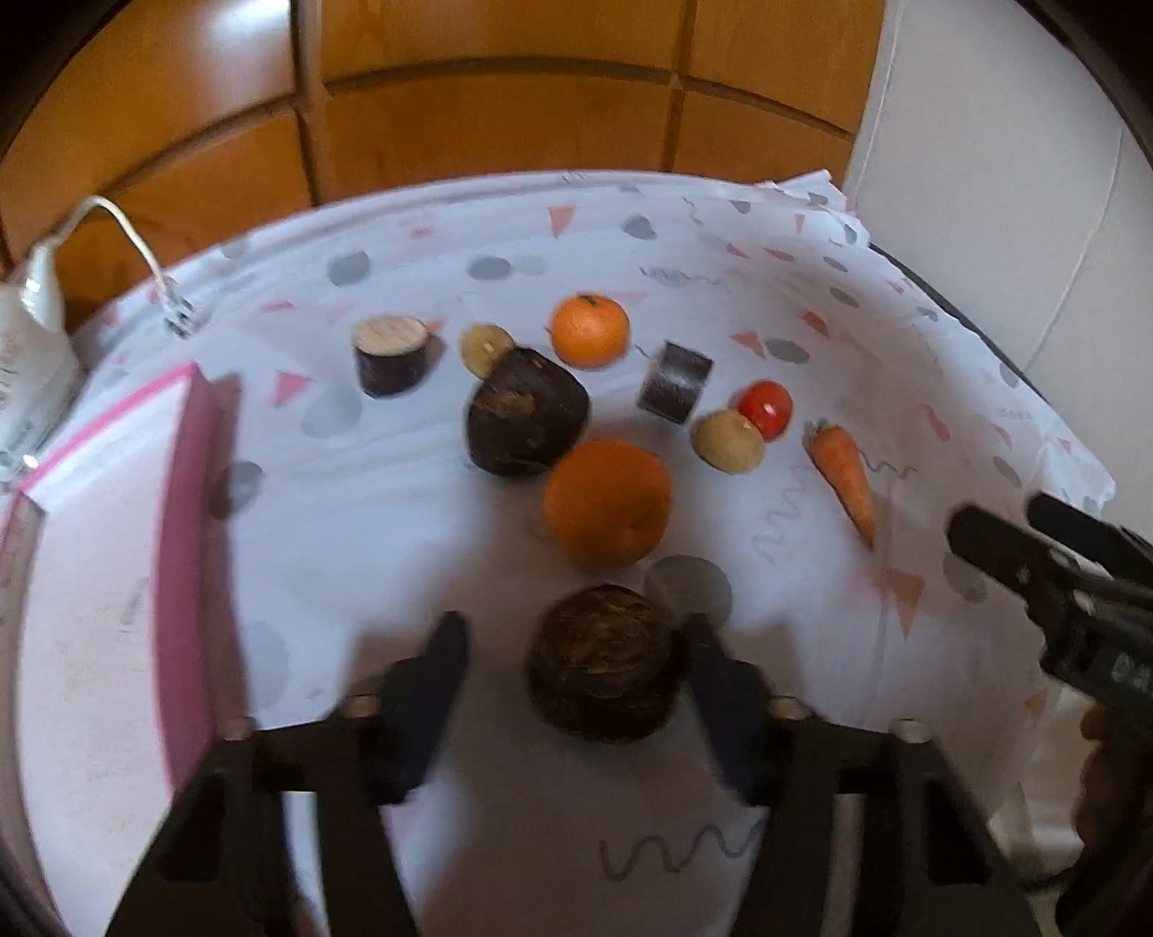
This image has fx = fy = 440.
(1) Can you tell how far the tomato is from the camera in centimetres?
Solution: 17.6 centimeters
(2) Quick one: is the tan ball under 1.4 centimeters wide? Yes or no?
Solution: no
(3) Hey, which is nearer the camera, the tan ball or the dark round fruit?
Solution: the dark round fruit
